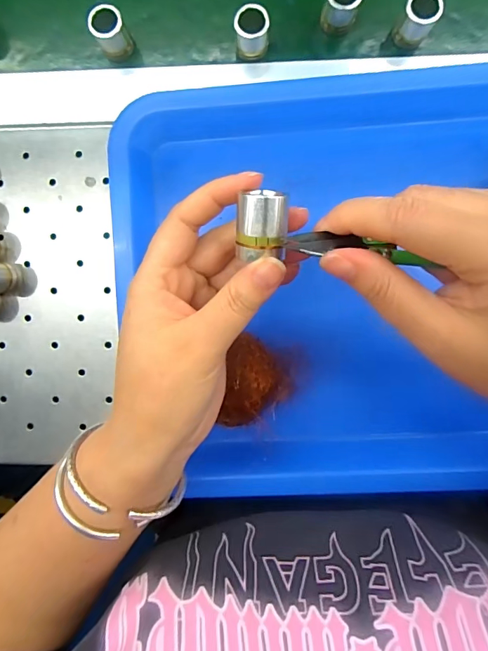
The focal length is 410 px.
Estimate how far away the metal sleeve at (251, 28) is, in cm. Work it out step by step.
Opposite edges: (248, 3), (254, 61)
Real span ≈ 4.0 cm
Apparent span = √((254 − 248)² + (61 − 3)²) = 58 px
Depth = focal length × real span / apparent span = 410 × 4.0 / 58 = 28.3 cm
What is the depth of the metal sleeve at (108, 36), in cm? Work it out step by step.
Opposite edges: (97, 4), (122, 62)
Real span ≈ 4.4 cm
Apparent span = √((122 − 97)² + (62 − 4)²) = 63 px
Depth = focal length × real span / apparent span = 410 × 4.4 / 63 = 28.6 cm
